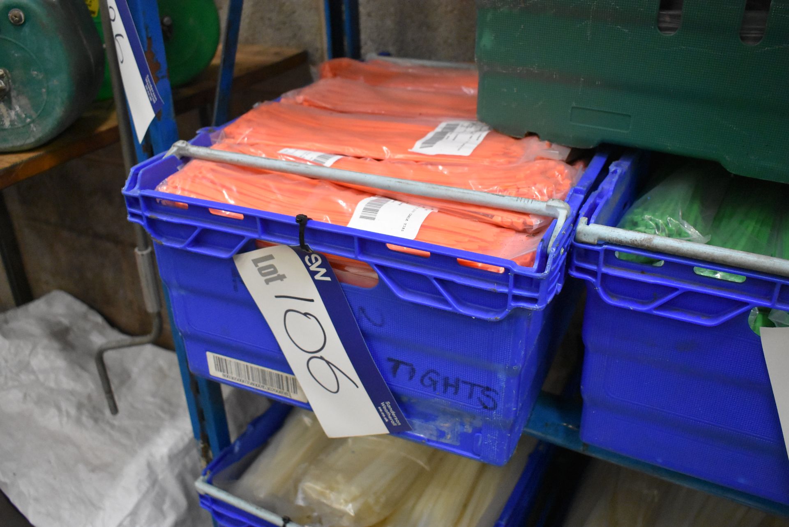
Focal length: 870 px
The camera's distance to the white label on crate at column 319, row 340 comes out to eighty centimetres.
The camera's distance to the blue plastic crate at column 400, row 320 comes out to seventy-six centimetres.
The camera's distance to the bag of orange cable ties at column 357, row 199 comes out to seventy-nine centimetres.
The camera's distance to the clear plastic bag at column 340, row 208 comes out to seventy-seven centimetres.
The camera's distance to the point at column 476, row 284 comes out to sixty-nine centimetres.
The camera's distance to the point at column 486, row 354 comes out to seventy-three centimetres.
